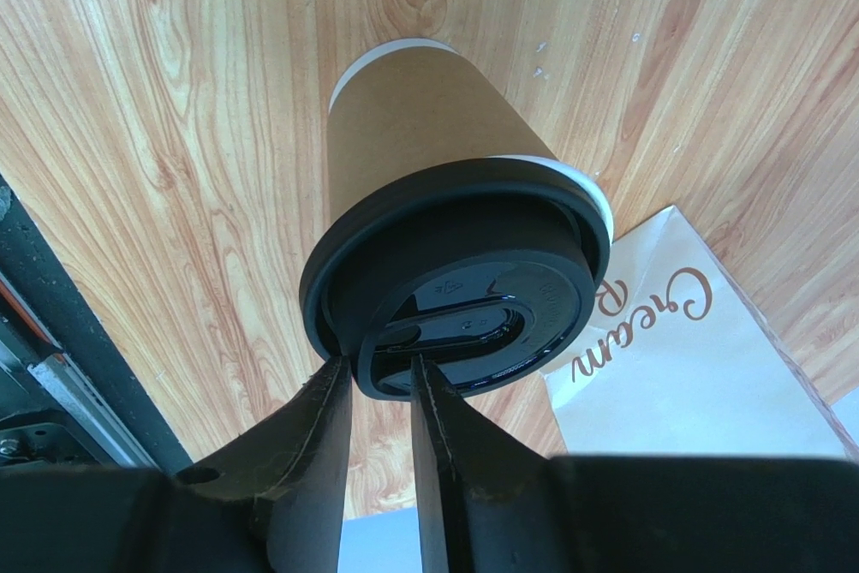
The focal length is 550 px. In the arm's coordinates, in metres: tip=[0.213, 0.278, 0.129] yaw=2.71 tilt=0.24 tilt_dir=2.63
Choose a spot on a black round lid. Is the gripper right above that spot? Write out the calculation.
Black round lid: at (483, 239)
Where the gripper would land: (376, 354)
Error right in the picture ≈ 0.027 m
Error up in the picture ≈ 0.037 m
Picture right, in the arm's axes = (cos(yaw), sin(yaw)) = (cos(2.71), sin(2.71)) = (-0.908, 0.418)
Picture up, in the arm's axes = (-sin(yaw), cos(yaw)) = (-0.418, -0.908)
Move = error right × picture right + error up × picture up = 0.027 × (-0.908, 0.418) + 0.037 × (-0.418, -0.908) = (-0.040, -0.022) m
Target = tip + move = (0.213, 0.278) + (-0.040, -0.022) = (0.173, 0.256) m
Length of the move = √((-0.040)² + (-0.022)²) = 0.046 m
Lined up (within 0.02 m)? 0.046 ≥ 0.02, so no
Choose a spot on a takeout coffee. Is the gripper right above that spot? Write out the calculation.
Takeout coffee: at (419, 136)
Where the gripper would land: (376, 354)
Error right in the picture ≈ 0.022 m
Error up in the picture ≈ 0.041 m
Picture right, in the arm's axes = (cos(yaw), sin(yaw)) = (cos(2.71), sin(2.71)) = (-0.908, 0.418)
Picture up, in the arm's axes = (-sin(yaw), cos(yaw)) = (-0.418, -0.908)
Move = error right × picture right + error up × picture up = 0.022 × (-0.908, 0.418) + 0.041 × (-0.418, -0.908) = (-0.037, -0.028) m
Target = tip + move = (0.213, 0.278) + (-0.037, -0.028) = (0.176, 0.250) m
Length of the move = √((-0.037)² + (-0.028)²) = 0.046 m
Lined up (within 0.02 m)? 0.046 ≥ 0.02, so no
